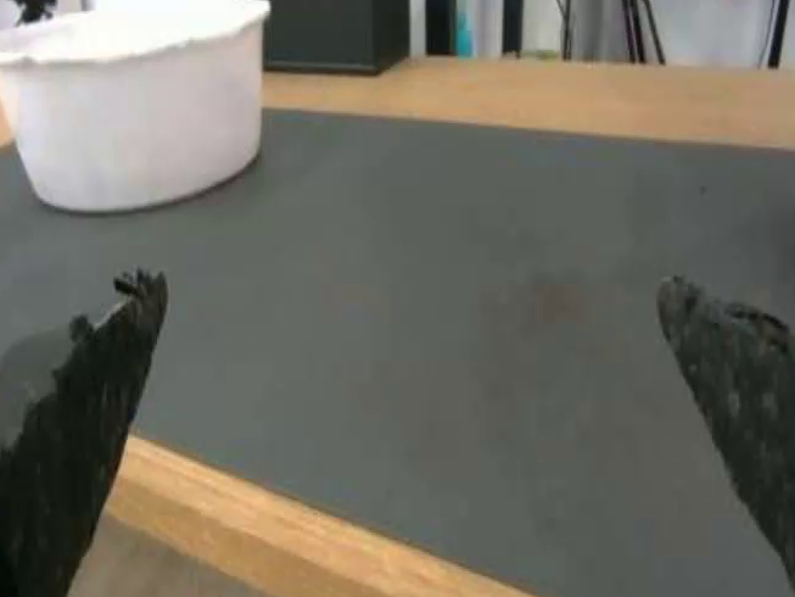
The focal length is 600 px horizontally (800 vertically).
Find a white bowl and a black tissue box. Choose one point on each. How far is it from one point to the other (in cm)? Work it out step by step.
White bowl: at (132, 109), depth ≈ 41.2 cm
Black tissue box: at (339, 17), depth ≈ 74.4 cm
Difference across the image ≈ 21.0 cm
Depth difference = 74.4 - 41.2 = 33.2 cm
Straight-line distance = sqrt(difference across the image^2 + depth difference^2) = sqrt(21.0^2 + 33.2^2) = 39.3 cm
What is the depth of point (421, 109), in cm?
61.4
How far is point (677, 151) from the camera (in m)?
0.455
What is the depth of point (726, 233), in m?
0.347
